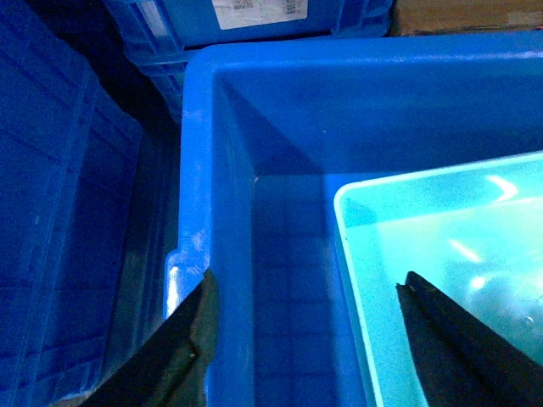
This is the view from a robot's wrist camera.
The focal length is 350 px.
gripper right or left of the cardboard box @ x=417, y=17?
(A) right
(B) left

B

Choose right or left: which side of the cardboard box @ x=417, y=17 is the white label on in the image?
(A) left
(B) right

A

